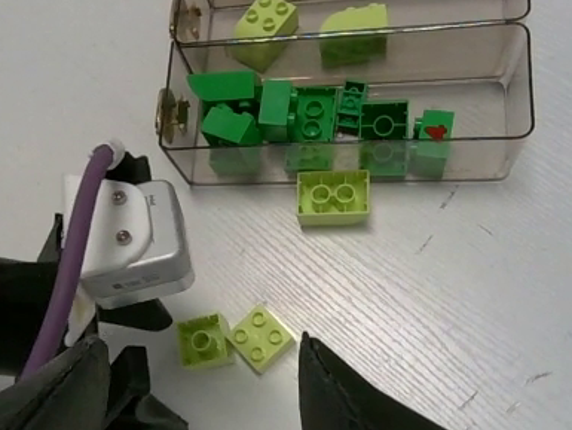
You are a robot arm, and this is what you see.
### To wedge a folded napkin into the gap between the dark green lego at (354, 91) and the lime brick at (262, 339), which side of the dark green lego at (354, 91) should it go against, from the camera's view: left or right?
left

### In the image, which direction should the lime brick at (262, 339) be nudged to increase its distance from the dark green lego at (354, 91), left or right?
left

